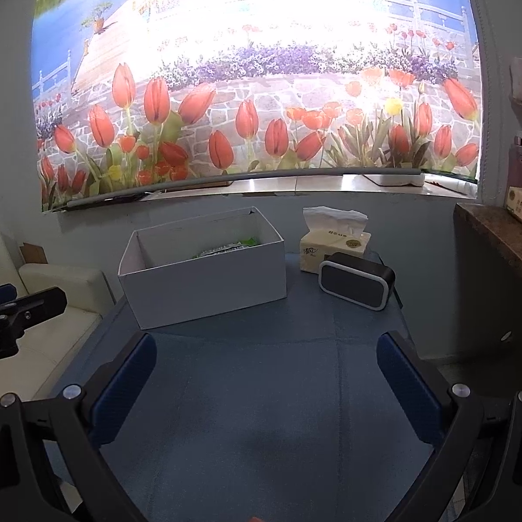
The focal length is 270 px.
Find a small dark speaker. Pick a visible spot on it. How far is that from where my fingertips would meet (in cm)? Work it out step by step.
Where the fingertips would meet: at (266, 331), depth ≈ 12.9 cm
Small dark speaker: at (366, 283), depth ≈ 43.2 cm
Ahead = object depth - fingertip depth = 43.2 - 12.9 = 30.3 cm
Right of the fingertips ≈ 17.3 cm
Down from the fingertips ≈ 0.8 cm
Total distance = sqrt(ahead^2 + right^2 + down^2) = sqrt(30.3^2 + 17.3^2 + 0.8^2) = 34.9 cm
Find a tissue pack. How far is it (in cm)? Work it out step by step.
Pixel: (334, 230)
Edge pixels: (302, 238), (367, 244)
Span in pixels = sqrt((367 - 302)^2 + (244 - 238)^2) = 65 px
Real span ≈ 13.5 cm
Depth = focal length * real span / span in pixels = 270 * 13.5 / 65 = 56.1 cm
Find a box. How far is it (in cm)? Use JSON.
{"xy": [170, 285], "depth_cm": 42.1}
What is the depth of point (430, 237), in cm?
66.7
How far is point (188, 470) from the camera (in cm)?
22.6
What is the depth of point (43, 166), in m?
0.671
